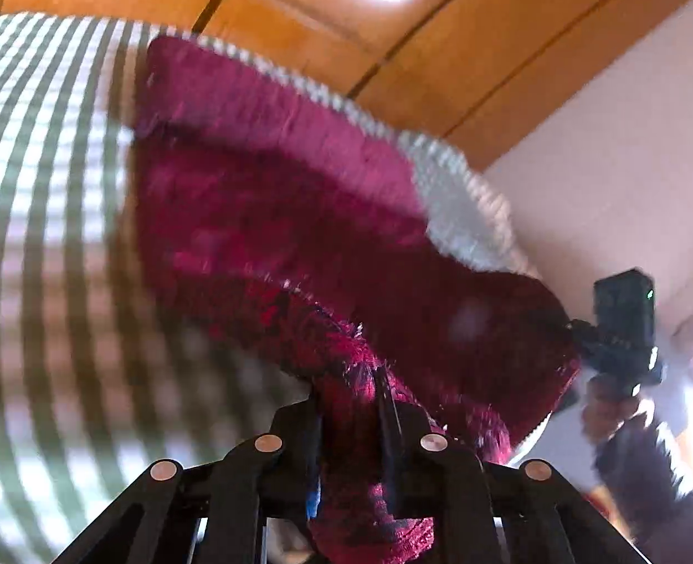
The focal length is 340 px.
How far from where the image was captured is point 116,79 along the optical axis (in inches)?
9.92

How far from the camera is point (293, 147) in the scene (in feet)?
1.085

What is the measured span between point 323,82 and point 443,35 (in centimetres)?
31.4

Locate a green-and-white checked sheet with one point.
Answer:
(6,201)

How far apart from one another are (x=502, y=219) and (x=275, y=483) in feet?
3.954

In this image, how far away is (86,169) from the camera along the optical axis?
187mm

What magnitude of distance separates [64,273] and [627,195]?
1396mm

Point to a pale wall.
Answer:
[628, 146]

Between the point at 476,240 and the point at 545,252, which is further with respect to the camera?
the point at 545,252

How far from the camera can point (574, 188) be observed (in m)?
1.033

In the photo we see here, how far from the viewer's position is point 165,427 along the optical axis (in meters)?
0.146

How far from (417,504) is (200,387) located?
0.150 meters

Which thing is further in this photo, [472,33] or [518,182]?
[518,182]

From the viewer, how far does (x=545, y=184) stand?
1.121 meters

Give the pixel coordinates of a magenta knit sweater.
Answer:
(295,212)

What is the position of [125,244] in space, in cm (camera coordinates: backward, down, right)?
(-18.6, -2.5, -14.3)

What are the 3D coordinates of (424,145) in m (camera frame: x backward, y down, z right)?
(-0.871, -0.377, 0.213)

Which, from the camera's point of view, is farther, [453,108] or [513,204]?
[513,204]

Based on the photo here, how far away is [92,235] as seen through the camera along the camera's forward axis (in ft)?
0.554

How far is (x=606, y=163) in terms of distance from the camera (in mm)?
919
